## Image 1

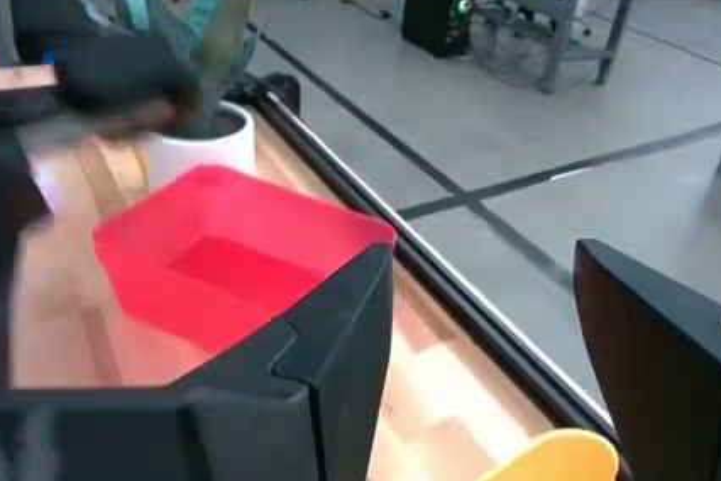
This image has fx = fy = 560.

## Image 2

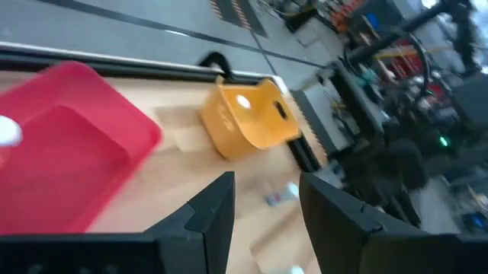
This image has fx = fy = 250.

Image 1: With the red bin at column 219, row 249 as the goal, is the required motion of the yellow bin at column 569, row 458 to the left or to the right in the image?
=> Left
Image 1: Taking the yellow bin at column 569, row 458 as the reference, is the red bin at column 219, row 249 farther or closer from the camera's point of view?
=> Farther
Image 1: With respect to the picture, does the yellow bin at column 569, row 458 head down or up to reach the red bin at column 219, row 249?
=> Up
